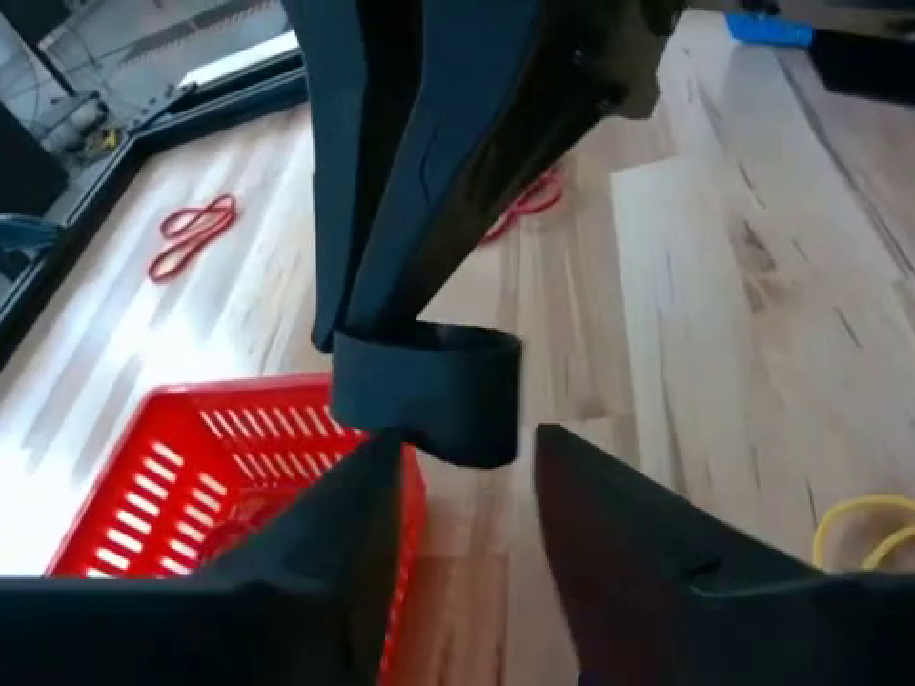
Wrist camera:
Is the red basket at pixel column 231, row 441 located on the left relative to the gripper in this image? Return a boolean.
Answer:
True
How much more forward travel do the fingers need to be level with the red basket?
Answer:
Approximately 11.7 centimeters
